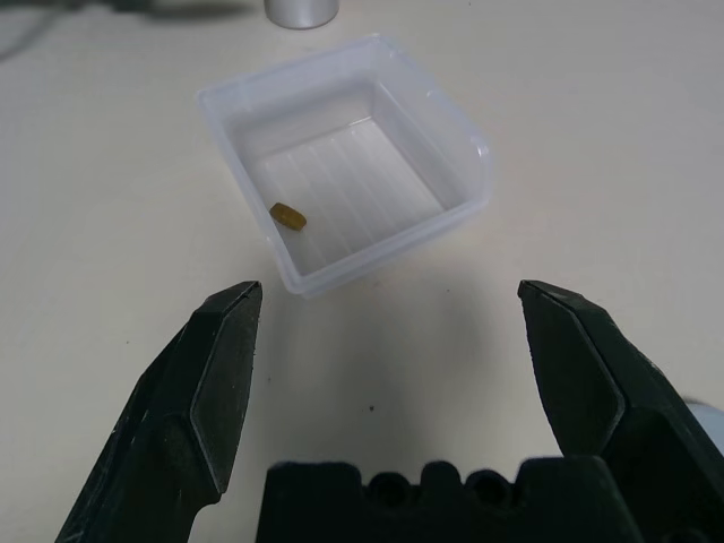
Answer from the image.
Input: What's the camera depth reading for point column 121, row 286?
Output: Around 193 mm
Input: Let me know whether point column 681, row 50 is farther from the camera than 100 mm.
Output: Yes
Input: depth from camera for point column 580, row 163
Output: Around 235 mm
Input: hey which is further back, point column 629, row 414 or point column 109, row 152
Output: Point column 109, row 152
